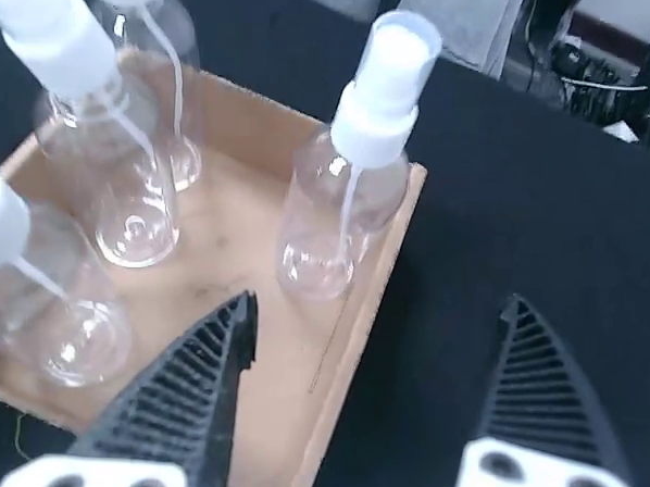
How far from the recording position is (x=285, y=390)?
0.706 ft

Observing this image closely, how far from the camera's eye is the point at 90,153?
153 millimetres

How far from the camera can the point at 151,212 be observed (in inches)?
7.77

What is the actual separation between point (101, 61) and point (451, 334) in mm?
187

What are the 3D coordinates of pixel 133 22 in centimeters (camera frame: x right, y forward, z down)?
(-6.3, 16.3, -7.3)

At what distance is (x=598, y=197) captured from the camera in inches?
11.53

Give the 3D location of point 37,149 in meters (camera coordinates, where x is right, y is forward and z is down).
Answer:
(-0.113, 0.194, -0.037)

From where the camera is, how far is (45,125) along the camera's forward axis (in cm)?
15.0

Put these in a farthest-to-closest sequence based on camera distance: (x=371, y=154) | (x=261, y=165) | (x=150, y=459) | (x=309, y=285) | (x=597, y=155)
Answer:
1. (x=597, y=155)
2. (x=261, y=165)
3. (x=309, y=285)
4. (x=371, y=154)
5. (x=150, y=459)

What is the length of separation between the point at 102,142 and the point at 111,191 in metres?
0.025

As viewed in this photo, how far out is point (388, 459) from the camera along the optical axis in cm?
21.1

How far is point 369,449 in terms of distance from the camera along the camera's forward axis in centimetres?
21.2

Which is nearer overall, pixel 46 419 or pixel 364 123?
pixel 364 123

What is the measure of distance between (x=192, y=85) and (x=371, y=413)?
0.160m

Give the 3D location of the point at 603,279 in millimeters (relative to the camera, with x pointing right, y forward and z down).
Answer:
(149, 268, 19)

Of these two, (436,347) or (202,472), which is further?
(436,347)

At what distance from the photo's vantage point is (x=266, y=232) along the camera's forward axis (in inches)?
9.76

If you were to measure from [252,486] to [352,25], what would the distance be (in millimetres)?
277

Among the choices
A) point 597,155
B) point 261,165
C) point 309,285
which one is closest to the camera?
point 309,285

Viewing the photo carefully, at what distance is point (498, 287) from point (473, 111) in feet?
0.385

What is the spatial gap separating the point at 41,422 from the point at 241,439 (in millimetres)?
80

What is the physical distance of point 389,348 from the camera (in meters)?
0.234
